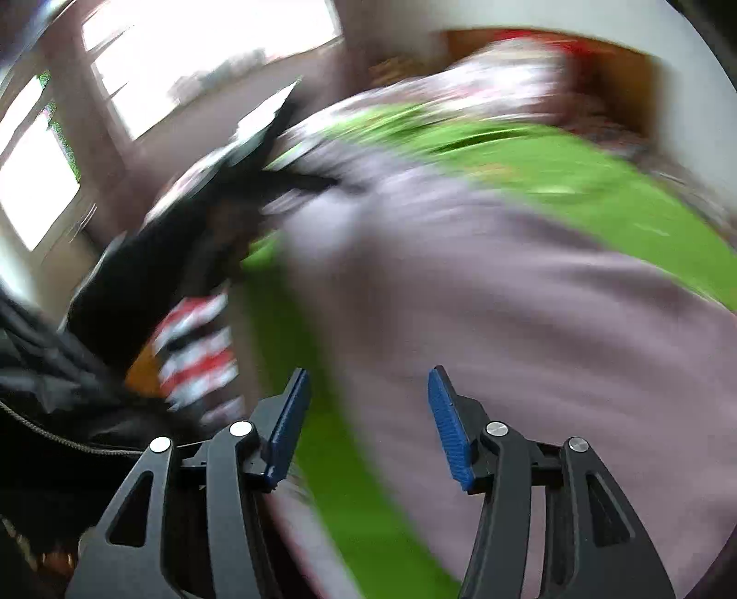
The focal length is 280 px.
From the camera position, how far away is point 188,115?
1306 millimetres

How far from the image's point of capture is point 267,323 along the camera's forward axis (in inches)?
8.01

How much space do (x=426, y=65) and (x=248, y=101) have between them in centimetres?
126.8

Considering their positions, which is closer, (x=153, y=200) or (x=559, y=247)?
(x=559, y=247)

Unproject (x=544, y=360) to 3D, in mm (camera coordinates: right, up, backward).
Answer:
(93, -29, -127)

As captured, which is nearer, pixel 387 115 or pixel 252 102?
pixel 387 115

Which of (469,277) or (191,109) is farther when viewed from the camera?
(191,109)

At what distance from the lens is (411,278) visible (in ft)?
0.600

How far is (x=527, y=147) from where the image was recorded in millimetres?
296

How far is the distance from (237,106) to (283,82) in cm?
36.1

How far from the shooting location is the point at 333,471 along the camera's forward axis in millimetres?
126

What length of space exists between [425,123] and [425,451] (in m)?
0.463

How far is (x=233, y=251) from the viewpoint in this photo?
0.823 ft

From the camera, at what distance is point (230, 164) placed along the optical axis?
0.208 m

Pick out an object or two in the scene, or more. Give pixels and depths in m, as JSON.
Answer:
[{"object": "pants", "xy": [506, 300], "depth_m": 0.153}, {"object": "green blanket", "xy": [599, 184], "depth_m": 0.225}]

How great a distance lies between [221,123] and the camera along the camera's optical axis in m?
1.459

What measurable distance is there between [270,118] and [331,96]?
204.3 cm

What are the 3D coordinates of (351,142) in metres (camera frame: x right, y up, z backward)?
(-0.023, 0.243, -0.381)
